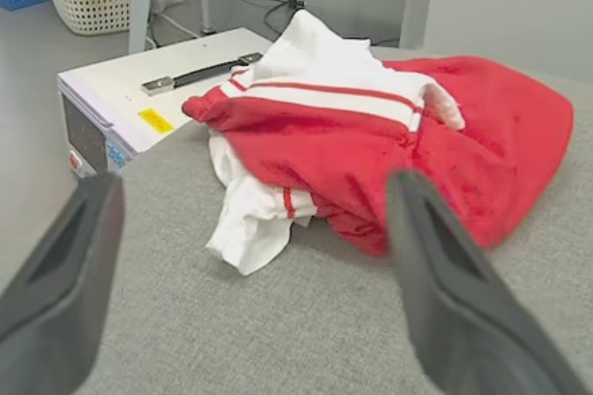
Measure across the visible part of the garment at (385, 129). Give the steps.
Actual size ≈ 18.9 cm
Opposite edges: (211, 149), (570, 109)
Size in pixels = √((570 - 211)² + (149 - 109)²) = 361 px
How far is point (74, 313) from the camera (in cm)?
8.4
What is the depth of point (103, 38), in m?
1.360
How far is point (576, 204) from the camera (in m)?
0.322
